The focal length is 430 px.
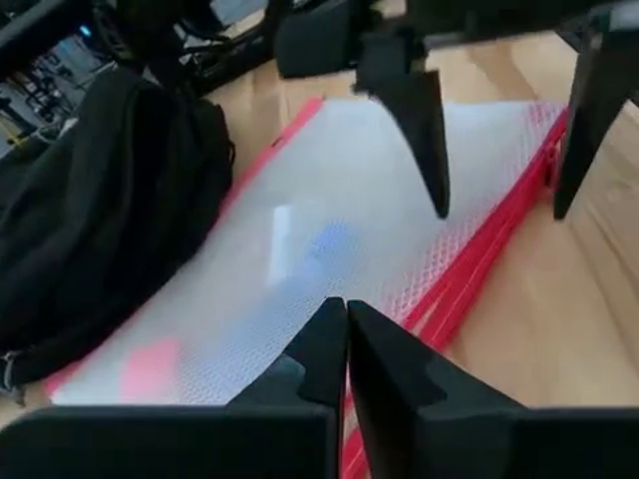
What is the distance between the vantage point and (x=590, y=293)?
202mm

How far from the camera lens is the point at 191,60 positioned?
538 mm

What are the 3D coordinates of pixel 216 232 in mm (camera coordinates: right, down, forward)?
(-85, -6, 353)

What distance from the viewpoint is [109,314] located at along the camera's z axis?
0.314 metres

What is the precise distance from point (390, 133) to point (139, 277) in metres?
0.220

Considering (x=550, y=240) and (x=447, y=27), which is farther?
(x=550, y=240)

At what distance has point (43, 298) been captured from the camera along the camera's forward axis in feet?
0.936

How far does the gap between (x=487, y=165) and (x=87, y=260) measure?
0.270m

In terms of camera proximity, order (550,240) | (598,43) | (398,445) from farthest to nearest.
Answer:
1. (550,240)
2. (598,43)
3. (398,445)

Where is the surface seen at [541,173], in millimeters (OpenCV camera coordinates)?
(127, -38, 249)

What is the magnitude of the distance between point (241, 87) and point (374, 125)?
23.5 centimetres

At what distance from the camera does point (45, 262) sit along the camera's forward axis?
10.95 inches

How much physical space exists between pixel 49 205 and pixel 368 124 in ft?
0.816

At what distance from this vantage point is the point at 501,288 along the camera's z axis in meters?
0.223

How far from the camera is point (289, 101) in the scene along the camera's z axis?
1.457 ft

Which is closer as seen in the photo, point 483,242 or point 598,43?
point 598,43

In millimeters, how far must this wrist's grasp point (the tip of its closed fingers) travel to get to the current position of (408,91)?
122

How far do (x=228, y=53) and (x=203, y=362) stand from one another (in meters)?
0.403

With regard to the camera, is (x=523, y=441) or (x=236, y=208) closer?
(x=523, y=441)

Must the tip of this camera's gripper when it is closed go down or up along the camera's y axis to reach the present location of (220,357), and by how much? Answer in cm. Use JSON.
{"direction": "down", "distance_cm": 5.6}

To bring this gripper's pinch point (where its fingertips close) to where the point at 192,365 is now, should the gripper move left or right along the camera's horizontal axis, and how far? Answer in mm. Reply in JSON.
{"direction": "left", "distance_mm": 92}

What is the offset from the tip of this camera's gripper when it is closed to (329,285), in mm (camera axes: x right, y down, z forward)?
(-1, 9, 163)

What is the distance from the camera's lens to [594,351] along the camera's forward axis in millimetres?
186

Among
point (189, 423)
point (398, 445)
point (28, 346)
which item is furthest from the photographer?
point (28, 346)

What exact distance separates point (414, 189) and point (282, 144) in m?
0.151

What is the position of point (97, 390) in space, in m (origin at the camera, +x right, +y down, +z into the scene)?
(-0.161, 0.110, 0.305)

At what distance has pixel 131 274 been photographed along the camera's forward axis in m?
0.308
